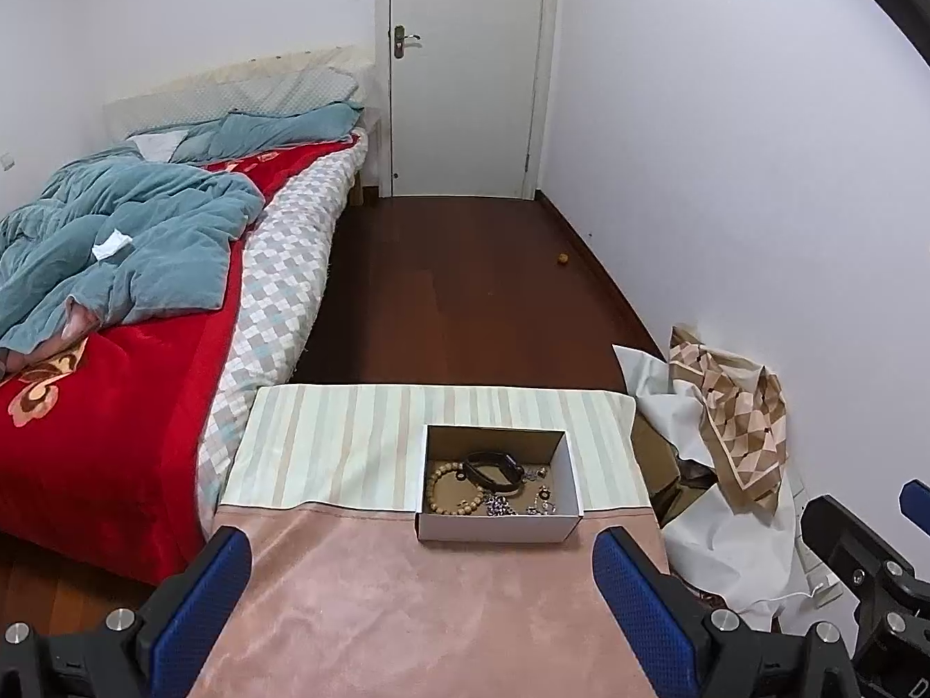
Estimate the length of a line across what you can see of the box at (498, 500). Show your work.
Real size ≈ 13.8 cm
Opposite edges: (498, 543), (500, 428)
Size in the image = √((500 − 498)² + (543 − 428)²) = 115 px
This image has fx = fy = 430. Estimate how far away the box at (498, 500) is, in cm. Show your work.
Distance = focal length × real size ÷ size in the image = 430 × 13.8 ÷ 115 = 51.6 cm
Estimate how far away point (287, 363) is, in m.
0.709
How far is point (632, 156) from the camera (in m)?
1.235
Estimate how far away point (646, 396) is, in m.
0.951
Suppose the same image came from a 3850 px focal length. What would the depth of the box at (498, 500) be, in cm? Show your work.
Distance = focal length × real size ÷ size in the image = 3850 × 13.8 ÷ 115 = 462.0 cm
